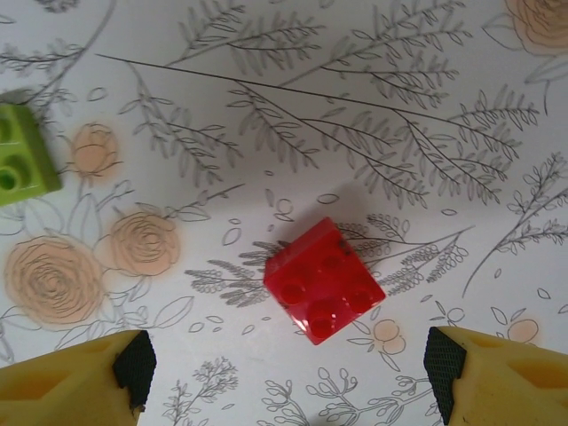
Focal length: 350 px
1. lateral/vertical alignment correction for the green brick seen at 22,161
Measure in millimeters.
left by 92 / up by 38
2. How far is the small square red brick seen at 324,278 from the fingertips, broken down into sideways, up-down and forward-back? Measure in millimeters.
right by 12 / up by 1 / forward by 29
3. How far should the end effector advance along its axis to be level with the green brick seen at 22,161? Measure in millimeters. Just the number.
46
